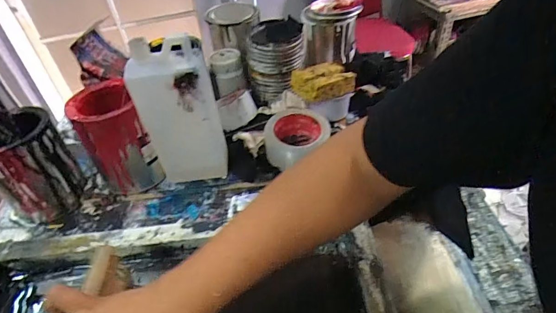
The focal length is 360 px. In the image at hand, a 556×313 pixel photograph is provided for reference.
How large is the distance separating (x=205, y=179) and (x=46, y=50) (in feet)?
6.605

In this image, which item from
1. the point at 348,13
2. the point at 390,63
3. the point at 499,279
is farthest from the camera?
the point at 390,63

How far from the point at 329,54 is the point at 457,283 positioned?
502mm

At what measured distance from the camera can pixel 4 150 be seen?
1.515ft

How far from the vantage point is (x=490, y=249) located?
1.494 ft

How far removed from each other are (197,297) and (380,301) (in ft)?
0.641

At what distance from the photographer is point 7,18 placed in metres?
1.759

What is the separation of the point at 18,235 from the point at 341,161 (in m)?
0.502

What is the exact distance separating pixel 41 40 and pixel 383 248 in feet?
7.511

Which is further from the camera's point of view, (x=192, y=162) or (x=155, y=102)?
(x=192, y=162)

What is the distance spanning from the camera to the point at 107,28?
203.3cm

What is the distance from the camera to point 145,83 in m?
0.445

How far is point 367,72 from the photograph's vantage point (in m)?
0.789

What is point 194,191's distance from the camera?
564mm

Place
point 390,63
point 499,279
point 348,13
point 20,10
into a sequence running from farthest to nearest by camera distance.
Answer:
point 20,10 → point 390,63 → point 348,13 → point 499,279

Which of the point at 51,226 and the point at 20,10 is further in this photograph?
the point at 20,10

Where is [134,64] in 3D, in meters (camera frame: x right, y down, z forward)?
(-0.179, -0.115, 0.445)

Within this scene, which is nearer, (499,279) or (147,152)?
(499,279)

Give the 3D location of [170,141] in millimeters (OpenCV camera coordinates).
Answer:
(-156, -22, 520)

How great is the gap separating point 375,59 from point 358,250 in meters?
0.492

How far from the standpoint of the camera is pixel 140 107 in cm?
47.6

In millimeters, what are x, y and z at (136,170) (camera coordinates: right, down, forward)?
(-214, 21, 541)

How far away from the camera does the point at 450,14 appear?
1829 mm
